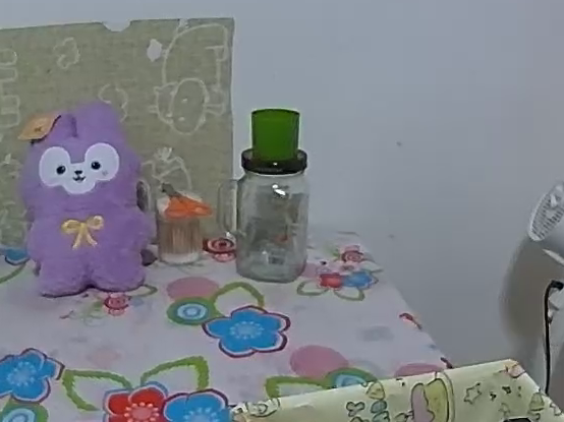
If the green lid is going to bump into the purple plush toy by moving sideways, it has to move which way in the picture, right or left?
(A) left (B) right
A

Would the horizontal pixel coordinate of the centre be smaller than that of the purple plush toy?
(A) yes (B) no
B

Ranked by vertical place in the image, with rank 1 nearest the top edge, which of the green lid or the purple plush toy has the lower-numbered rank?
(A) the purple plush toy (B) the green lid
B

Would a line sliding down from the top of the photo reach the green lid before the purple plush toy?
(A) no (B) yes
B

